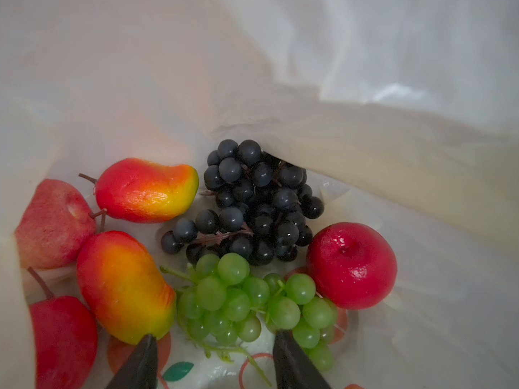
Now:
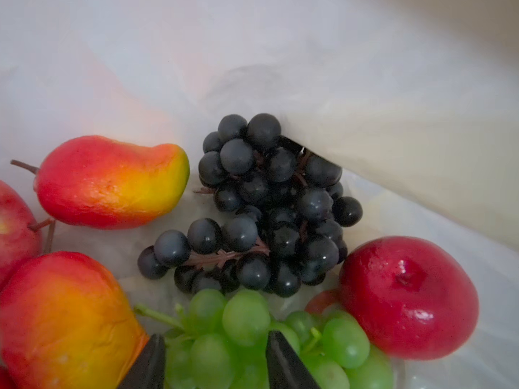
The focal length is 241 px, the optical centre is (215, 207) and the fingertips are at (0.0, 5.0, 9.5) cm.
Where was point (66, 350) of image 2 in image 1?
[121, 284]
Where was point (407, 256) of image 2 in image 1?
[347, 233]
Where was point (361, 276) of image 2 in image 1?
[316, 249]
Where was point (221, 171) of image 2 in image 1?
[219, 179]
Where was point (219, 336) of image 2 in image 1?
[214, 277]
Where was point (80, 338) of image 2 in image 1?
[129, 279]
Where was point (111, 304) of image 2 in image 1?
[146, 261]
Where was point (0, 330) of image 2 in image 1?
[80, 275]
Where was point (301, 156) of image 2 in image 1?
[277, 166]
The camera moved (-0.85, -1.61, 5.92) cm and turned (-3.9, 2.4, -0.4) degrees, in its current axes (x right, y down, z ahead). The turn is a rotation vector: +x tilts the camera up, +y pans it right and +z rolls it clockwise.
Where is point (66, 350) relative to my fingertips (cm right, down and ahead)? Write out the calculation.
Match in image 1: (121, 284)
Lens distortion: small
Without the rotation = (121, 284) rotated by (3.9, -2.4, 0.4) degrees = (111, 267)
Parallax in y = 267 - 350 = -83 px
Pixels from centre = 267 - 207 = 60 px
Depth = (focal length * move down - pixels from centre * move ahead) / parallax = (241 * (-1.61) - 60 * 5.92) / (-83) = (-388.01 - 355.2) / (-83) = -743.21 / (-83) = 9.0 cm
Right of the camera ≈ -5.5 cm
Down from the camera ≈ 4.9 cm
Offset = (right, down, depth) - fingertips = (-5.5, 4.9, 9.0) - (0.0, 5.0, 9.5) = (-5.5, -0.1, -0.5) cm
Would closing now pinch that exact spot? no
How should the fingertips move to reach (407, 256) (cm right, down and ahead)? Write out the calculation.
Match in image 1: (347, 233)
Lens distortion: small
Without the rotation = (347, 233) rotated by (3.9, -2.4, 0.4) degrees = (333, 217)
Parallax in x = 333 - 407 = -74 px
Pixels from centre = 333 - 215 = 118 px
Depth = (focal length * move right - pixels from centre * move ahead) / parallax = (241 * (-0.85) - 118 * 5.92) / (-74) = (-204.85 - 698.56) / (-74) = -903.41 / (-74) = 12.2 cm
Right of the camera ≈ 9.7 cm
Down from the camera ≈ 2.3 cm
Offset = (right, down, depth) - fingertips = (9.7, 2.3, 12.2) - (0.0, 5.0, 9.5) = (9.7, -2.7, 2.7) cm
Would closing now pinch that exact spot? no
